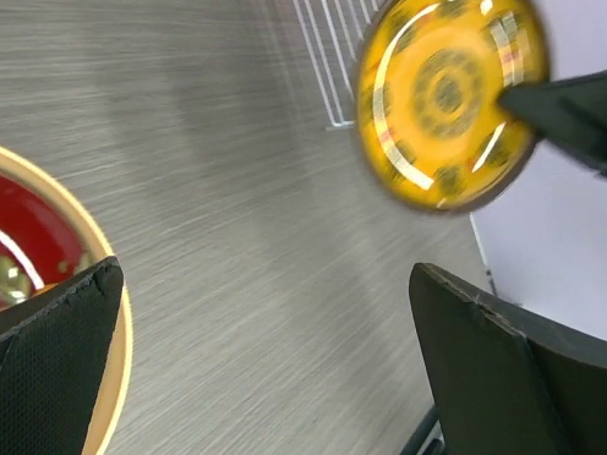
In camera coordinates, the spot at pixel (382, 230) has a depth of 52.9 cm.
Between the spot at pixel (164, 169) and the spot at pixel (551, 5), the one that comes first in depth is the spot at pixel (164, 169).
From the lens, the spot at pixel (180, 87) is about 34.7 cm away.
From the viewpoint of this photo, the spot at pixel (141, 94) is 32.0 cm away.
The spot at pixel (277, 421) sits 36.3 cm from the camera.
